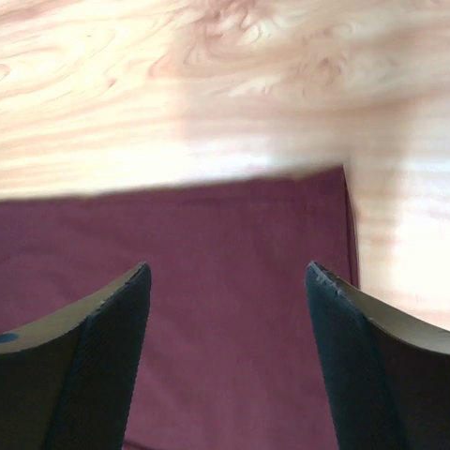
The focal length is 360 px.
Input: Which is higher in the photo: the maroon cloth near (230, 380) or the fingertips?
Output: the fingertips
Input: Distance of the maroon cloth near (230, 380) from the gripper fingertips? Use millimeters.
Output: approx. 151 mm
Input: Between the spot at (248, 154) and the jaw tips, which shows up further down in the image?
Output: the jaw tips
